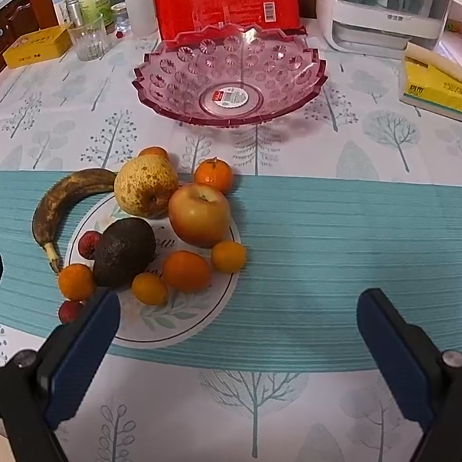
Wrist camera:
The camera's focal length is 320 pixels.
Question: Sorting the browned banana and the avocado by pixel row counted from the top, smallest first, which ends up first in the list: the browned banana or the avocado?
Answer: The browned banana.

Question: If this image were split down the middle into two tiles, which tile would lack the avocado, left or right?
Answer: Right.

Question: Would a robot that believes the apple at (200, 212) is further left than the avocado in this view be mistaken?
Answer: Yes.

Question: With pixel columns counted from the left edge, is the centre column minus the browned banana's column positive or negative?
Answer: Positive.

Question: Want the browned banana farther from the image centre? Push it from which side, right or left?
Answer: Right.

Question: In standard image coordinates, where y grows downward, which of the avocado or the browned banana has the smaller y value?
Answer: The browned banana.

